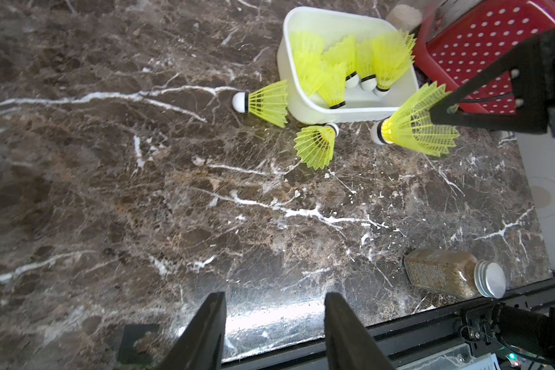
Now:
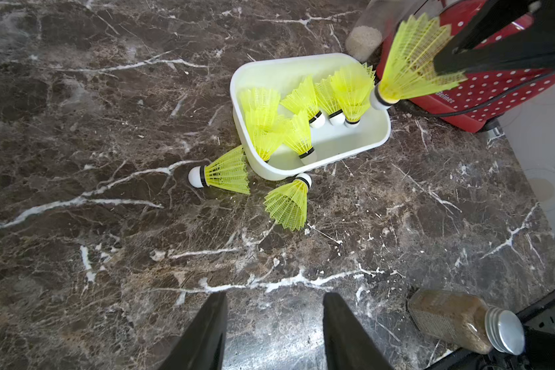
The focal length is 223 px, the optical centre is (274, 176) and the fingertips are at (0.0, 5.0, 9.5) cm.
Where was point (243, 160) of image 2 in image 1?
[286, 91]
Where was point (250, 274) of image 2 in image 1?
[274, 197]
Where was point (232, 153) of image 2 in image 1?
[277, 84]
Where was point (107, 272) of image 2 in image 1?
[154, 163]
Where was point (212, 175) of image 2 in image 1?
[255, 101]
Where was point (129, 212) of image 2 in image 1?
[177, 118]
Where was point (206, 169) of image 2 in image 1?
[251, 95]
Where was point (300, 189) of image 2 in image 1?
[329, 133]
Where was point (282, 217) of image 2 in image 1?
[307, 157]
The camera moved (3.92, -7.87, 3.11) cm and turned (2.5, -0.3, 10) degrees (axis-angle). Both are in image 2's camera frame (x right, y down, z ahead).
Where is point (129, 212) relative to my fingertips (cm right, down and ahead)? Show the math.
Match in image 1: (177, 118)
Lens distortion: small, but non-square pixels can throw off triangulation
Depth by eye ≈ 27.6 cm
Right of the camera ≈ -17.9 cm
Down from the camera ≈ 4.1 cm
From the fingertips = (right, down, depth) - fingertips = (-17.9, 4.1, 27.6) - (0.0, 5.0, 9.5) = (-17.9, -0.9, 18.1) cm
Between the fingers? no
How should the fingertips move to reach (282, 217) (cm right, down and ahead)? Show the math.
Match in image 1: (307, 157)
Lens distortion: small
Without the rotation = (307, 157) rotated by (-2.5, 0.3, -10) degrees = (305, 161)
Shift in y = 161 - 217 = -56 px
Pixels from centre = 161 - 176 = -15 px
Depth = (focal length * move down - pixels from centre * move ahead) / shift = (223 * (-7.87) - (-15) * 3.11) / (-56) = (-1755.01 - (-46.65)) / (-56) = -1708.36 / (-56) = 30.5 cm
Right of the camera ≈ 1.1 cm
Down from the camera ≈ 5.2 cm
From the fingertips = (right, down, depth) - fingertips = (1.1, 5.2, 30.5) - (0.0, 5.0, 9.5) = (1.1, 0.2, 21.0) cm
Between the fingers? no
